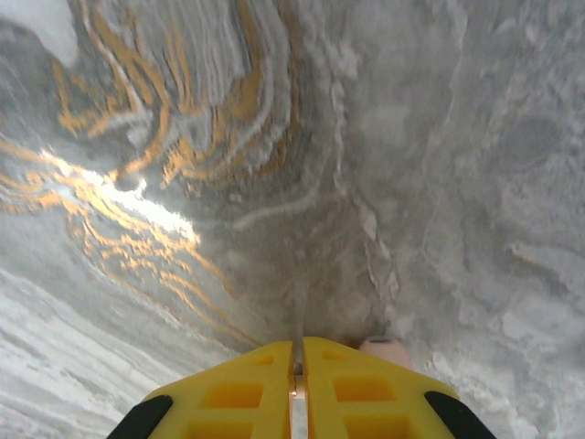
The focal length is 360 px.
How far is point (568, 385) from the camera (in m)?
0.101
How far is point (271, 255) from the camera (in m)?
0.083
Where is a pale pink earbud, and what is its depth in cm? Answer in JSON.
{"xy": [388, 348], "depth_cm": 9.2}
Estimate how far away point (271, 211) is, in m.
0.078
